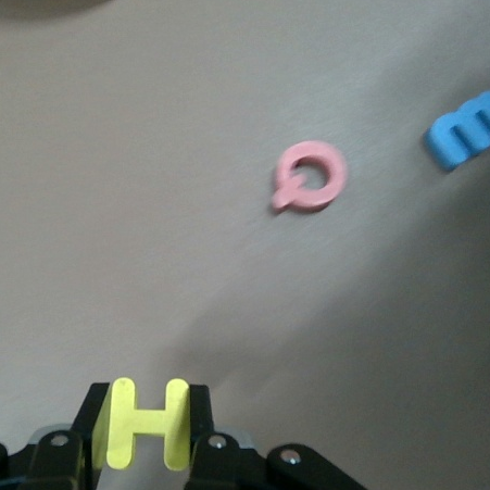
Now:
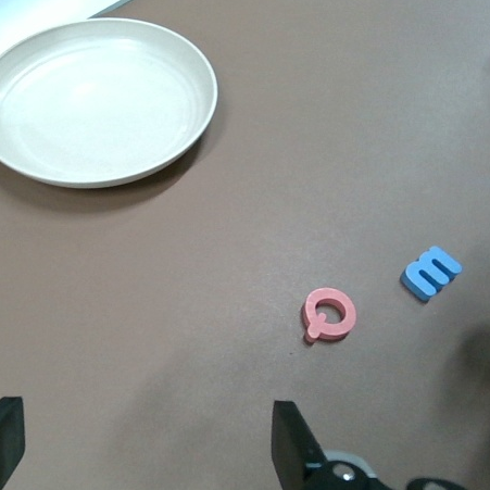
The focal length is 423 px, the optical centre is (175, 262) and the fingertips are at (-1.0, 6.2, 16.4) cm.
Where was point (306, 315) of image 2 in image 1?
[278, 176]
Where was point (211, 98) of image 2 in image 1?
out of view
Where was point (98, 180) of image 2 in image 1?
out of view
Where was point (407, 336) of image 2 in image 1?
[408, 214]
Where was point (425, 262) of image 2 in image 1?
[466, 114]
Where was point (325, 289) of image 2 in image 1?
[312, 143]
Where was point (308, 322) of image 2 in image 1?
[278, 185]
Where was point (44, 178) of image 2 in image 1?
out of view
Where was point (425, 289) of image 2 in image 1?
[453, 153]
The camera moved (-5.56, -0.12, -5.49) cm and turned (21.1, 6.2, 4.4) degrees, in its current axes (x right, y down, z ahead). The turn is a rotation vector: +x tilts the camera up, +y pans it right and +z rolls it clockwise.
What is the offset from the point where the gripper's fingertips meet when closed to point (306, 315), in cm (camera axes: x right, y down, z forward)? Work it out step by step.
In image 1: (278, 176)
Lens distortion: small
With the camera's turn undone = (278, 176) rotated by (-21.1, -6.2, -4.4) degrees = (229, 328)
Disparity in x = 229 − 306 = -77 px
Pixels from centre = 229 − 175 = 54 px
Depth = (focal length × move right − pixels from centre × move ahead) / disparity = (423 × (-5.56) − 54 × (-5.49)) / (-77) = (-2351.88 − (-296.46)) / (-77) = -2055.42 / (-77) = 26.7 cm
Right of the camera = (x − centre x) × depth / focal length = (306 − 175) × 26.7 / 423 = 8.3 cm
Down from the camera = (y − centre y) × depth / focal length = (315 − 262) × 26.7 / 423 = 3.3 cm
From the fingertips = (right, down, depth) − fingertips = (8.3, 3.3, 26.7) − (-1.0, 6.2, 16.4) = (9.3, -2.9, 10.3) cm
Between the fingers? no
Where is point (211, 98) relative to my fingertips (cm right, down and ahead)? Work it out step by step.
In image 1: out of view, so can't triangulate
Estimated depth ≈ 33.9 cm
Right of the camera = (x − centre x) × depth / focal length = (211 − 175) × 33.9 / 423 = 2.9 cm
Down from the camera = (y − centre y) × depth / focal length = (98 − 262) × 33.9 / 423 = -13.1 cm
From the fingertips = (right, down, depth) − fingertips = (2.9, -13.1, 33.9) − (-1.0, 6.2, 16.4) = (3.9, -19.3, 17.5) cm
Between the fingers? no
